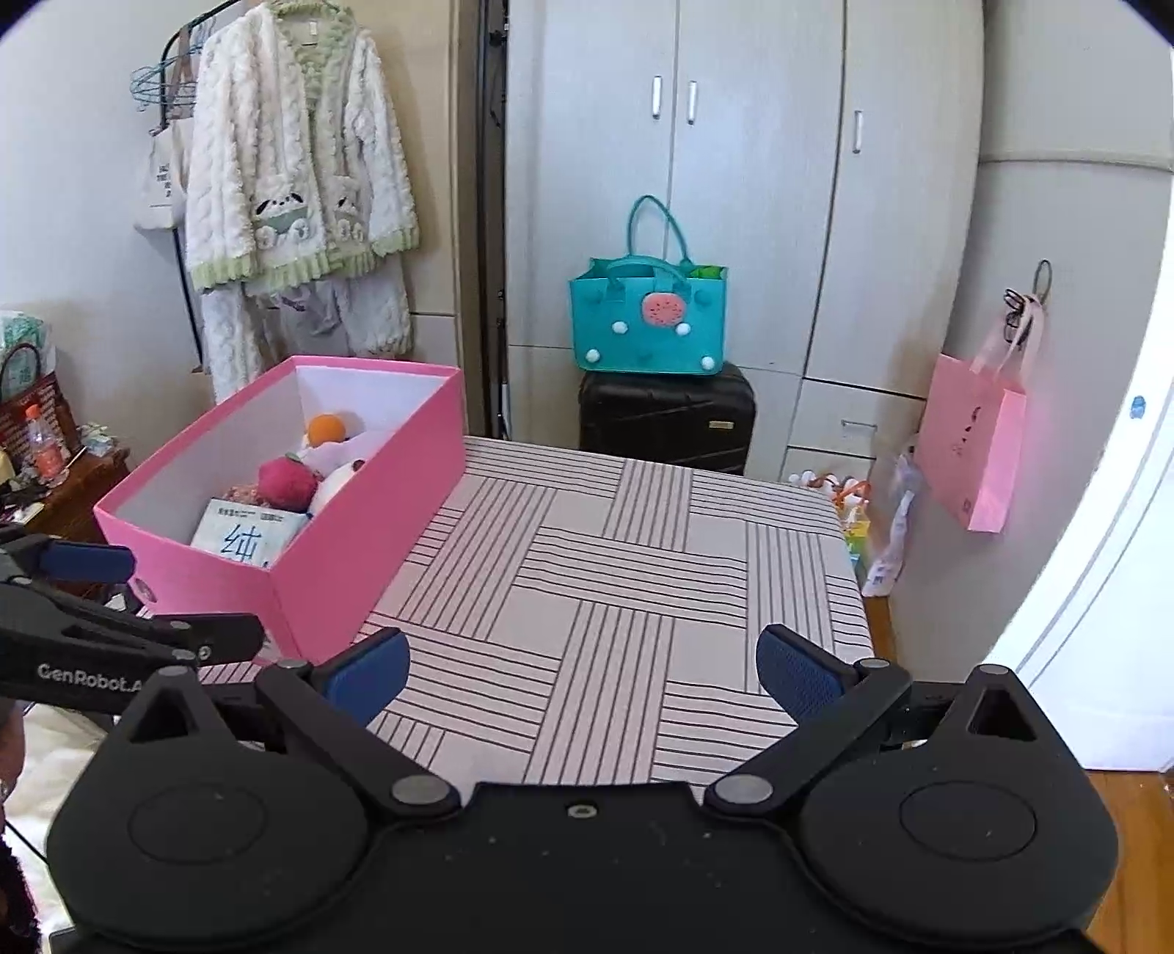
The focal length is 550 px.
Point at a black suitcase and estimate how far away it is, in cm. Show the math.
Position in the image: (668, 419)
Edges: (578, 395), (754, 422)
Size in pixels = sqrt((754 - 578)**2 + (422 - 395)**2) = 178 px
Real size ~ 35.2 cm
Distance = focal length * real size / size in pixels = 550 * 35.2 / 178 = 108.8 cm
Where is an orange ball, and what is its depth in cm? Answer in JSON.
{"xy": [325, 430], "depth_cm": 49.7}
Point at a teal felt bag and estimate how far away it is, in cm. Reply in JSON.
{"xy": [650, 316], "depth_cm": 96.2}
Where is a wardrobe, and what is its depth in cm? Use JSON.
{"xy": [734, 184], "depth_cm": 94.9}
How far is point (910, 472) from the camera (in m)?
1.11
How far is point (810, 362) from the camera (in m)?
1.15
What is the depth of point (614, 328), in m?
1.00
